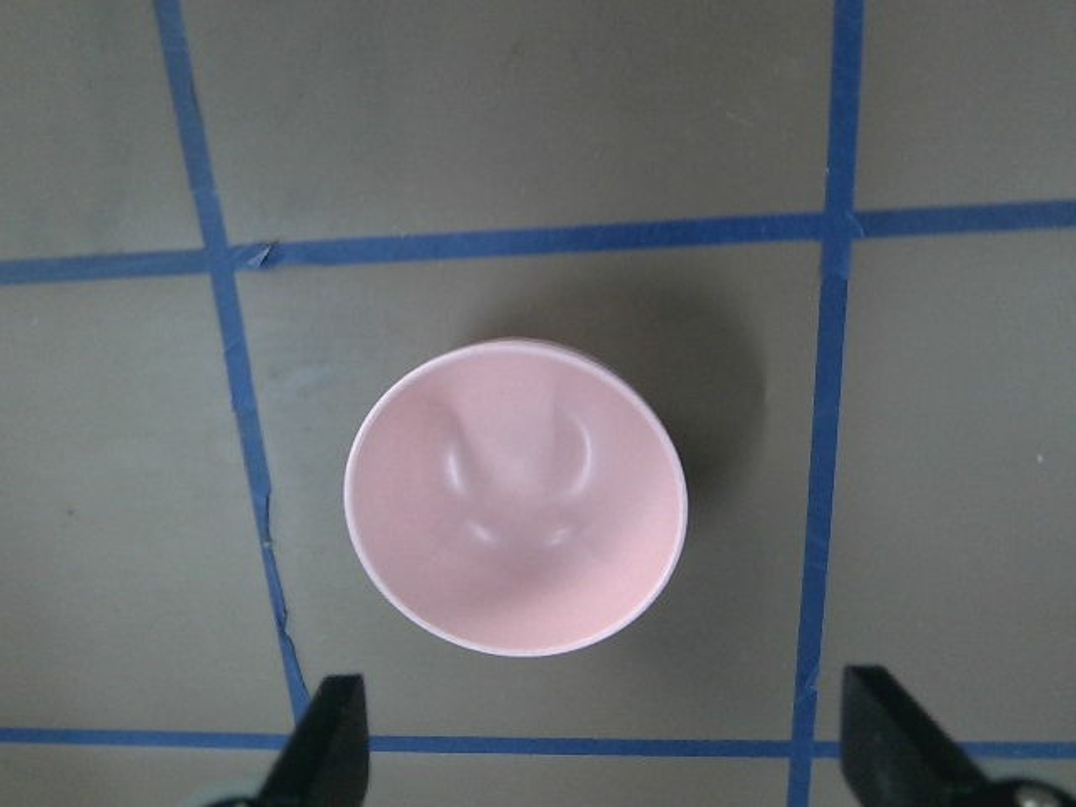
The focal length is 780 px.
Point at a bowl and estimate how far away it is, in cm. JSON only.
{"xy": [513, 495], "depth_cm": 32.4}
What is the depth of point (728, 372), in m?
0.302
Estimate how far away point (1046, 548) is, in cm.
31.5
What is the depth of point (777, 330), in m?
0.295
